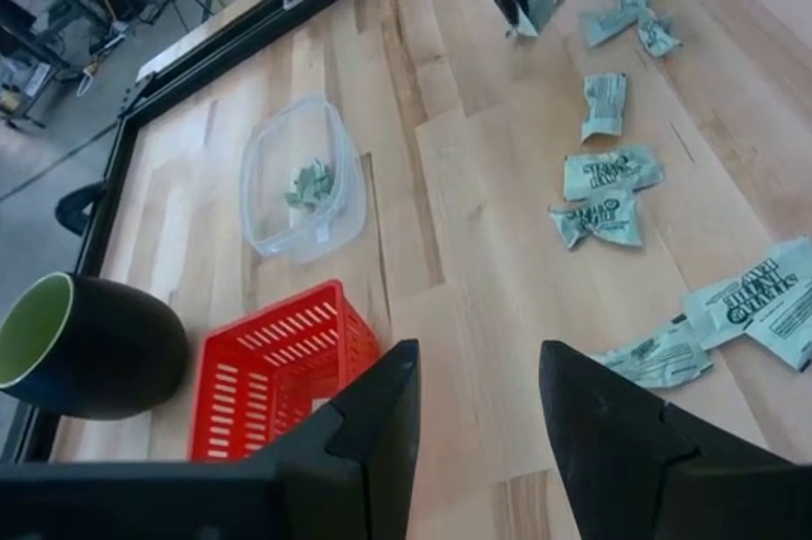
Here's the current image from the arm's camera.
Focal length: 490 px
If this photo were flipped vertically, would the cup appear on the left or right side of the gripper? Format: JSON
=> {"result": "left"}
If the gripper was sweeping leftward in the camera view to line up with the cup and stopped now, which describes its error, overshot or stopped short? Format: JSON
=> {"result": "stopped short"}
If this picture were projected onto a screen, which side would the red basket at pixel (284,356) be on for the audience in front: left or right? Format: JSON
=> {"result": "left"}
